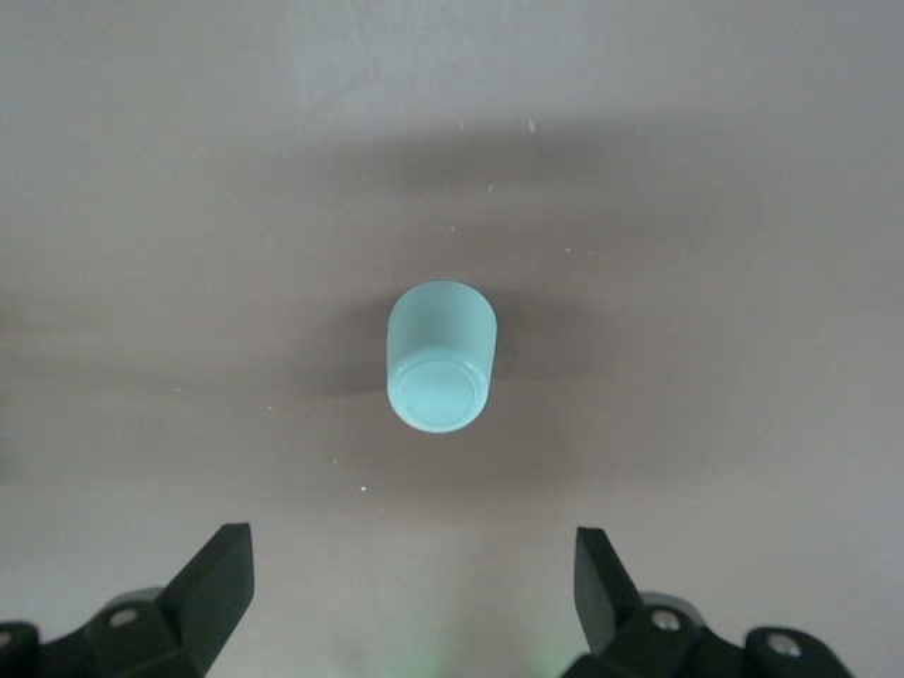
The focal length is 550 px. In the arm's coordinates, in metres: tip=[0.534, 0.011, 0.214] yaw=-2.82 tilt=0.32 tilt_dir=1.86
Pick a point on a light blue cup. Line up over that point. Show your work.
Light blue cup: pixel (441, 338)
Going straight down, the gripper lands at: (436, 328)
Offset right in the picture ~ 0.003 m
Offset up in the picture ~ -0.003 m
Picture right, in the arm's axes = (cos(yaw), sin(yaw)) = (cos(-2.82), sin(-2.82)) = (-0.949, -0.316)
Picture up, in the arm's axes = (-sin(yaw), cos(yaw)) = (0.316, -0.949)
Move = offset right * picture right + offset up * picture up = 0.003 * (-0.949, -0.316) + (-0.003) * (0.316, -0.949) = (-0.004, 0.002) m
Target = tip + move = (0.534, 0.011) + (-0.004, 0.002) = (0.530, 0.013) m
Distance to move = sqrt((-0.004)**2 + 0.002**2) = 0.004 m
Lined up before the move (within 0.02 m)? 0.004 < 0.02, so yes
